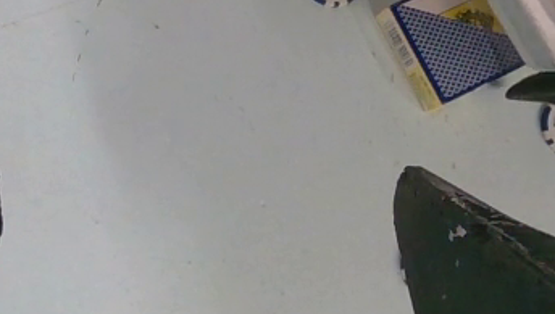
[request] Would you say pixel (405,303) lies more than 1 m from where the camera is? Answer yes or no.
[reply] no
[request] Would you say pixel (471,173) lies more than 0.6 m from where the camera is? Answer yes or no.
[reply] no
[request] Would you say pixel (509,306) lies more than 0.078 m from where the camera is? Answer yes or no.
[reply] yes
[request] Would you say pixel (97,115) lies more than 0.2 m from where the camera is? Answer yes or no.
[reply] yes
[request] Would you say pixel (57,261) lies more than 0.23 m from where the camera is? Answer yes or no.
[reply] yes
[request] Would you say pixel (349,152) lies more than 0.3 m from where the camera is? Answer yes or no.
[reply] yes
